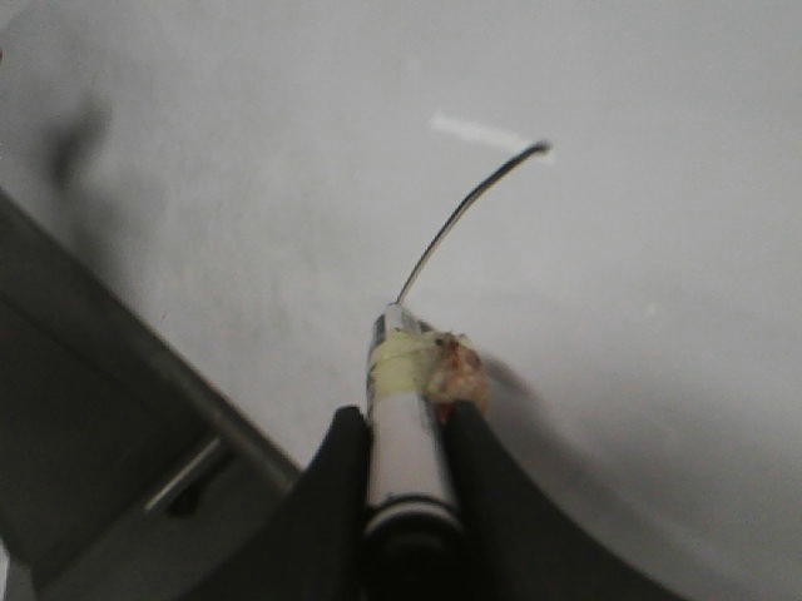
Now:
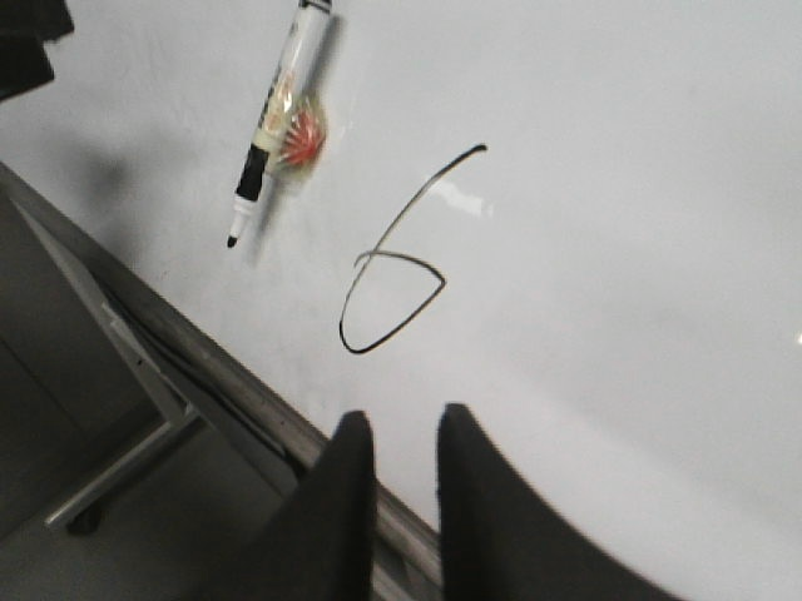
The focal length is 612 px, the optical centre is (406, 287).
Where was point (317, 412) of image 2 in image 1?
hidden
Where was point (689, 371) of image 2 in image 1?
out of view
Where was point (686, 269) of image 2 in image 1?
out of view
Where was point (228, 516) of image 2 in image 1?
hidden
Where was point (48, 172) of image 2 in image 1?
[27, 180]
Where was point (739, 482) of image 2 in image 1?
out of view
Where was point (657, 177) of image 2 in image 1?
out of view
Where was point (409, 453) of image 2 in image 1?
hidden
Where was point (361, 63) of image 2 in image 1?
out of view
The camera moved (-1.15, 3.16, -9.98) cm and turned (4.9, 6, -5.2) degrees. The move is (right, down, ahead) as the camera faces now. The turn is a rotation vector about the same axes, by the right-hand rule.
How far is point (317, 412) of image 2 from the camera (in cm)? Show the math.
Same point in image 1: hidden, so can't triangulate
Estimated depth ≈ 32.8 cm
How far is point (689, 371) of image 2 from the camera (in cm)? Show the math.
Same point in image 1: out of view, so can't triangulate
Estimated depth ≈ 21.4 cm
